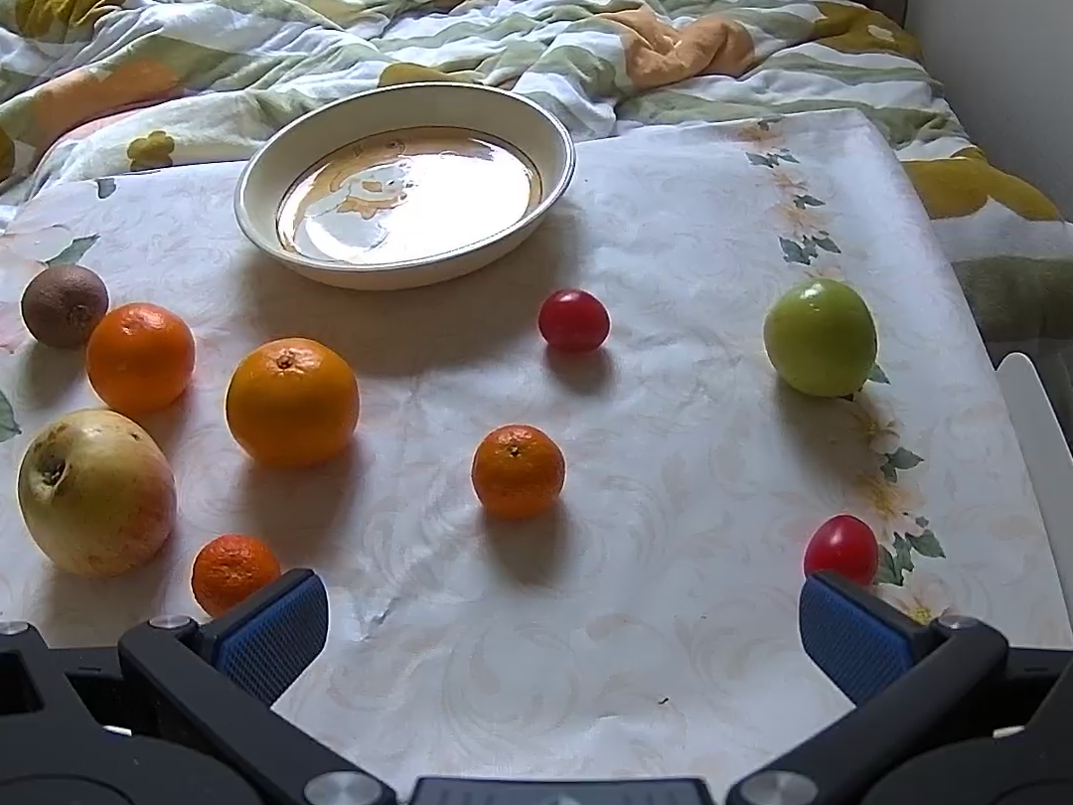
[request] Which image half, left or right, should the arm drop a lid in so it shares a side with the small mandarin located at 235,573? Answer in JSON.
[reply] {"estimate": "left"}
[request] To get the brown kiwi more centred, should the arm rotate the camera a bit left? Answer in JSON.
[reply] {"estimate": "yes"}
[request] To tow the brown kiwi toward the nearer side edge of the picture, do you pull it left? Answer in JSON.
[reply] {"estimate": "yes"}
